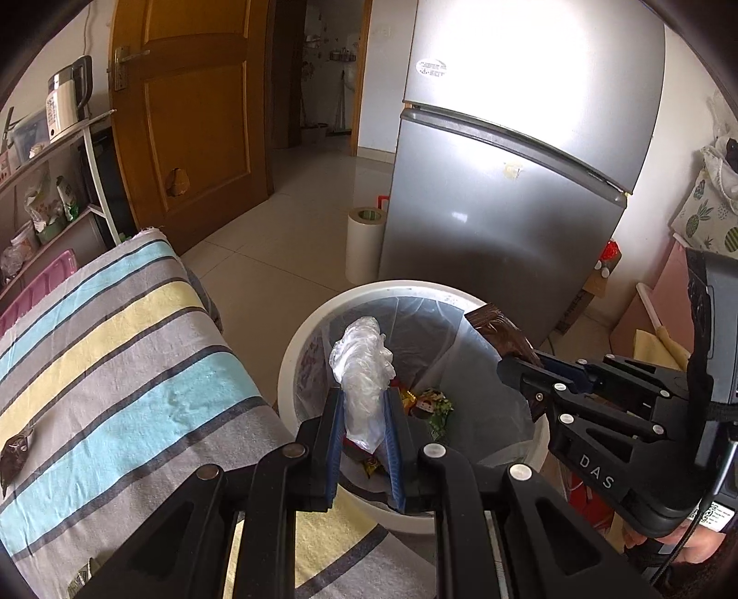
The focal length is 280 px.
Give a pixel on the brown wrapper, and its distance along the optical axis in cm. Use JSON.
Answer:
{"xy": [501, 330], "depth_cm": 16.7}

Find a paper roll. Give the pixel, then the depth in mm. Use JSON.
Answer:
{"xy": [365, 244], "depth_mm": 858}

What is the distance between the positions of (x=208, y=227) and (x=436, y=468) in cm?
138.3

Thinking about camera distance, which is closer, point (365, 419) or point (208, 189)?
point (365, 419)

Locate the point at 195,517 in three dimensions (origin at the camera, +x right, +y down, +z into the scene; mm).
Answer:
(-40, 46, 46)

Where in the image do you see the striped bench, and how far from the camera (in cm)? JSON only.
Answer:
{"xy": [139, 346], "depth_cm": 16.4}

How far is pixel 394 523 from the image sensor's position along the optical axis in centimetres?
14.4

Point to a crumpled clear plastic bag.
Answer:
(362, 369)

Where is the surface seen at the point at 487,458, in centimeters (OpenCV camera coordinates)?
(12.4, 14.0, 24.8)

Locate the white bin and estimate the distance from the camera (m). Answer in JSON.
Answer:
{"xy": [295, 350], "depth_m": 0.228}

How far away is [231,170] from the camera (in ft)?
3.583

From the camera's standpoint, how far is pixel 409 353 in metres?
0.362

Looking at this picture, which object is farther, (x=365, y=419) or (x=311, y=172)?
(x=311, y=172)

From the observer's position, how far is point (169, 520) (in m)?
0.044

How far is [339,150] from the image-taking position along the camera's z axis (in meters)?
2.283

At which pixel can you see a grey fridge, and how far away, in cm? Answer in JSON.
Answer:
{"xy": [508, 184], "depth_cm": 43.0}

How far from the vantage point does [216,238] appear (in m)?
1.140

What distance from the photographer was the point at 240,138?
1.032 metres

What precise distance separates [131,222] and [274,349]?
2.602ft

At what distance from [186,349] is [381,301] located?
0.196 m

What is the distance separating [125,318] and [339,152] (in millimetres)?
2580

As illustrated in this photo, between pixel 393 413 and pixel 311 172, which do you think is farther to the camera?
pixel 311 172

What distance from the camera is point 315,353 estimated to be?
0.860 feet
